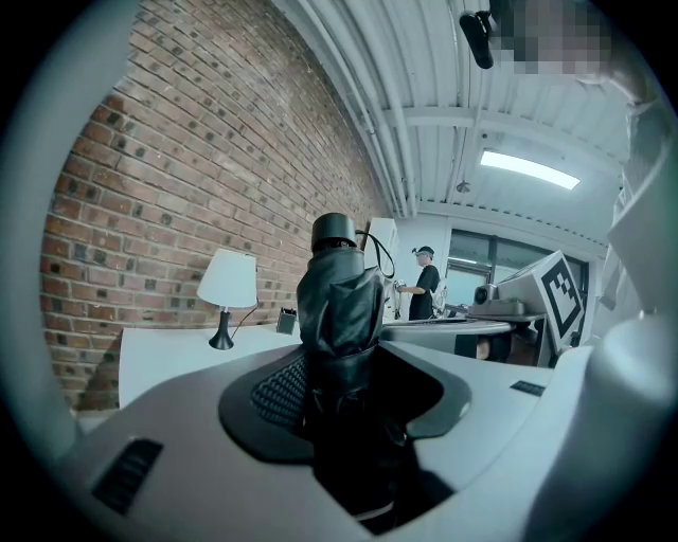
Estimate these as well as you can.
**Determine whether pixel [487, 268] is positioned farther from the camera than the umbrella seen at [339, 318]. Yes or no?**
Yes.

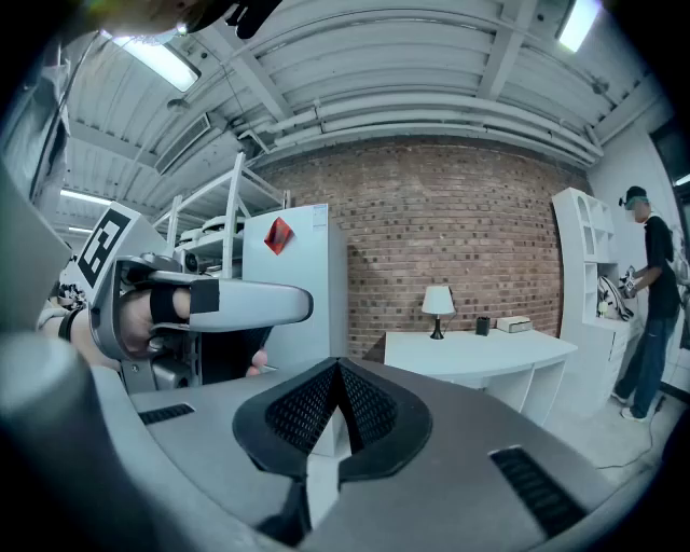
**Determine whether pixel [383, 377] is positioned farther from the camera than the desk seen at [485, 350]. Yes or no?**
No.

